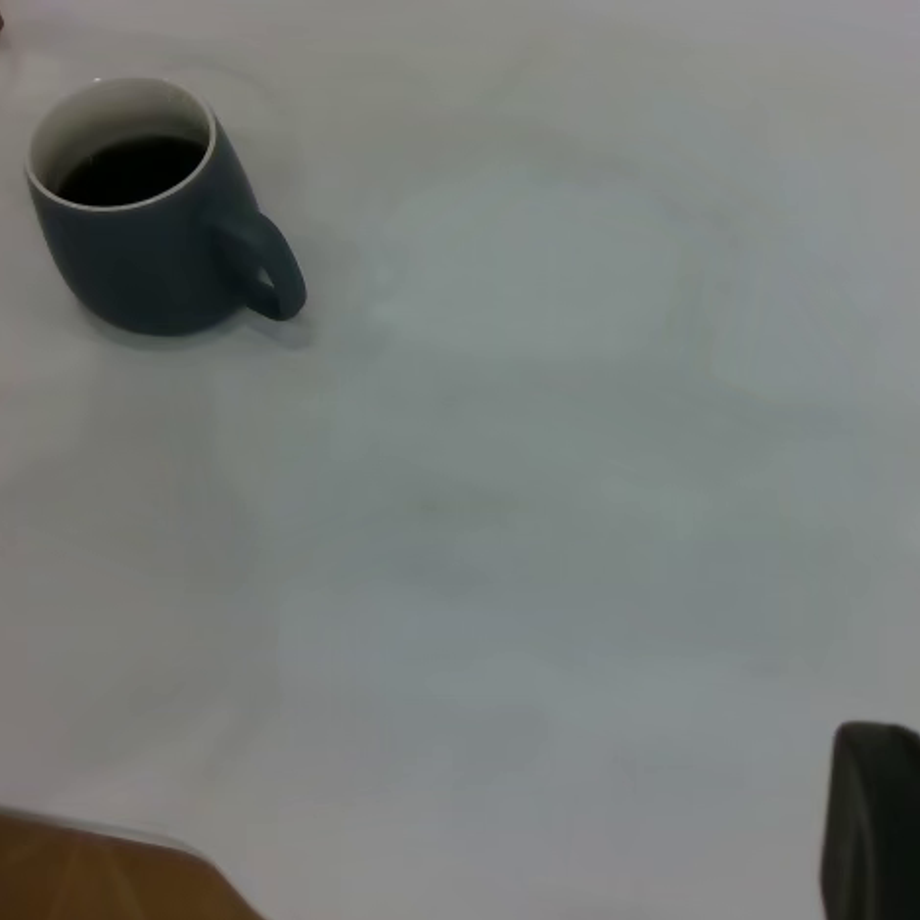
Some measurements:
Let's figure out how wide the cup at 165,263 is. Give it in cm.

9.9 cm.

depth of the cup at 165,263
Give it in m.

0.538 m.

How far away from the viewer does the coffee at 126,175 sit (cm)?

57.2 cm.

